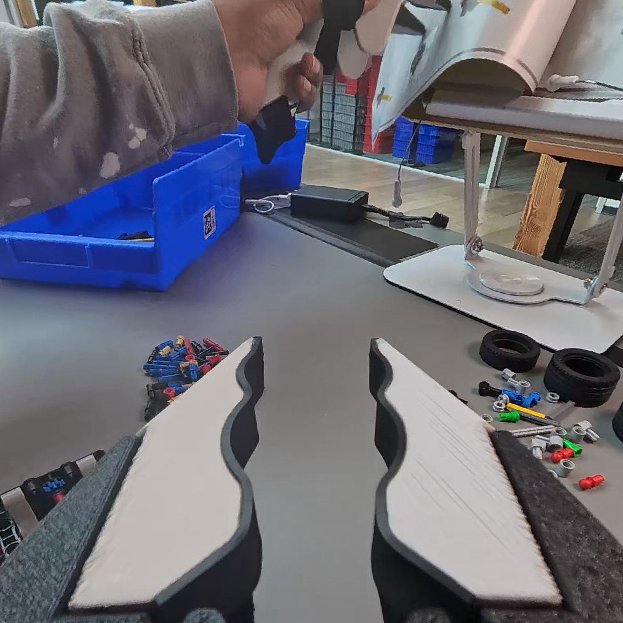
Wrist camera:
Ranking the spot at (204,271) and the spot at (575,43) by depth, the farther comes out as the spot at (204,271).
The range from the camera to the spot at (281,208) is 71 cm.
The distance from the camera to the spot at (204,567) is 6 cm.
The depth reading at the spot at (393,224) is 65 cm.
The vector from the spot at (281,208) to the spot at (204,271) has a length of 27 cm.
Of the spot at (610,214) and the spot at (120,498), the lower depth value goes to the spot at (120,498).
